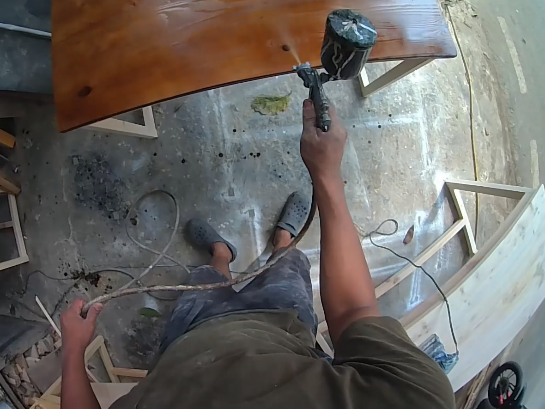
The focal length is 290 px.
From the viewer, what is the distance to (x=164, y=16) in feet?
1.847

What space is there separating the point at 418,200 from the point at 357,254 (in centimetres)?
120.7

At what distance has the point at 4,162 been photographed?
4.034 ft

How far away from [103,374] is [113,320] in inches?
19.48

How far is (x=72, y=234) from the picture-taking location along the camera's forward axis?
130.3 cm

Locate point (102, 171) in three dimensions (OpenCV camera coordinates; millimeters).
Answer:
(-887, -165, 1293)

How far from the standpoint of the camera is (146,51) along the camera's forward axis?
57.6cm

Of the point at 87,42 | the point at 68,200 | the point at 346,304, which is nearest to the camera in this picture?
the point at 346,304

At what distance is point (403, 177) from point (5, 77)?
2073 mm

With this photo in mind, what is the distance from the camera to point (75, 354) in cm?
41.6

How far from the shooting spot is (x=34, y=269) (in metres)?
1.366

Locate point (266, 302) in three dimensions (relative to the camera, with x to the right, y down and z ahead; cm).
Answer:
(-0.7, 23.3, 65.4)

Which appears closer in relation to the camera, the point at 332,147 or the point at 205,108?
the point at 332,147

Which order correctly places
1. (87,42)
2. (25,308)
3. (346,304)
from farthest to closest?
(25,308), (87,42), (346,304)

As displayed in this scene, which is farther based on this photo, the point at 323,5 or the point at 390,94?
the point at 390,94

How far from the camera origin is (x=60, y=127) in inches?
22.79

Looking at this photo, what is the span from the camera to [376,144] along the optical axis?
1.379 metres

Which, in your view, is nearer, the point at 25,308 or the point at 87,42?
the point at 87,42

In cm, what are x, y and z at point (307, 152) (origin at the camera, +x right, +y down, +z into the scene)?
(5.9, -8.5, 46.5)

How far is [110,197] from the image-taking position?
131.1 cm

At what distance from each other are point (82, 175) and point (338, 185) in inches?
55.13

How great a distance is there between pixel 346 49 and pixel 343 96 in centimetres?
104.8

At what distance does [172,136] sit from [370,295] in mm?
1182
